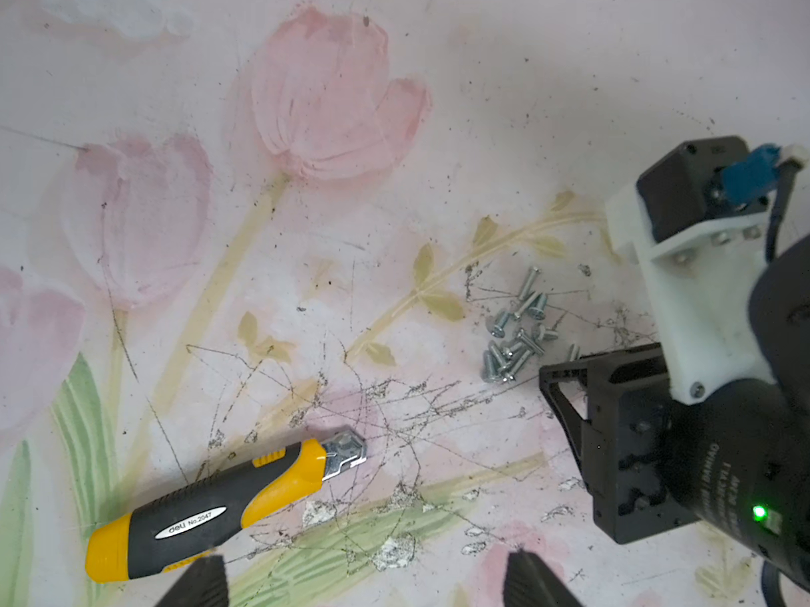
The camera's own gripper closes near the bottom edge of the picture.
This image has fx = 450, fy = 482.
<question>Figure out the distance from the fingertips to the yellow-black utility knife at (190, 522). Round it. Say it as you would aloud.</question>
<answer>Eighteen centimetres.</answer>
